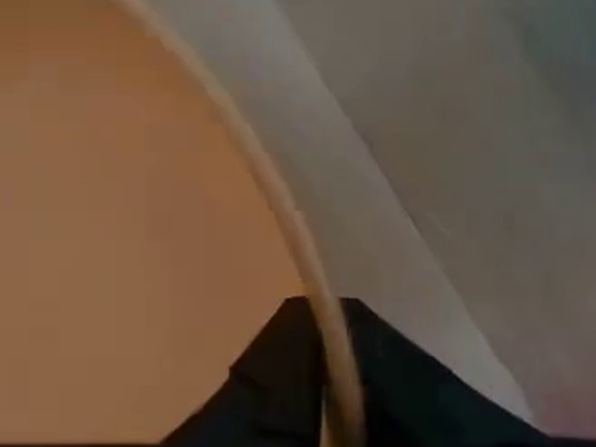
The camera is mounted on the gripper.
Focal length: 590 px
1. depth from camera for pixel <218, 228>
~13.4 centimetres
2. depth from camera for pixel <115, 277>
~14.5 centimetres
3. depth from camera for pixel <178, 367>
~14.3 centimetres
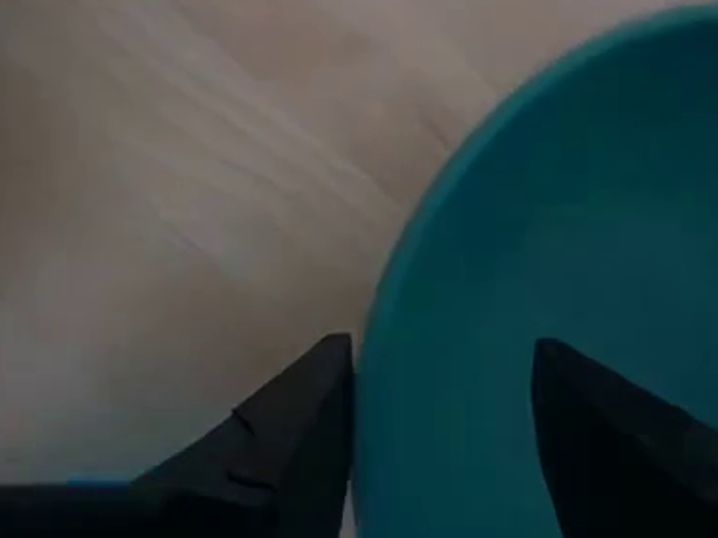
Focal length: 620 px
4. depth from camera for pixel <152, 309>
~16.0 centimetres
5. depth from camera for pixel <171, 337>
~16.1 centimetres
6. depth from camera for pixel <255, 232>
~16.4 centimetres
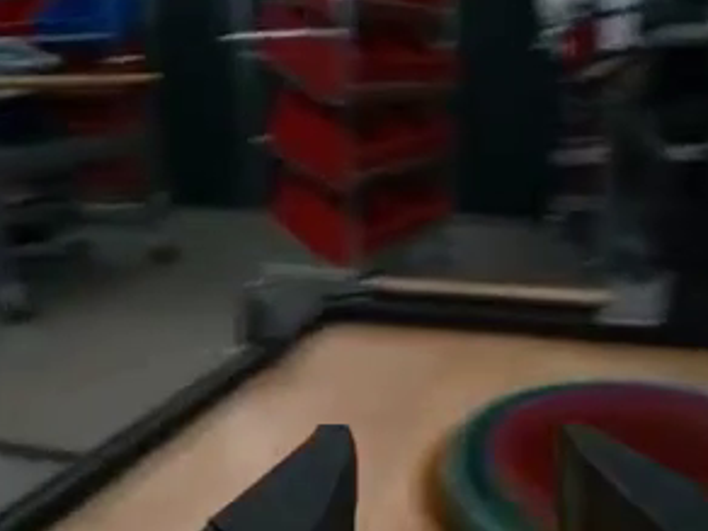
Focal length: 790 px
7. depth from camera for pixel <587, 32>
~264.3 centimetres
8. depth from camera for pixel <408, 195>
~344.0 centimetres
9. depth from camera for pixel <93, 406>
~240.7 centimetres
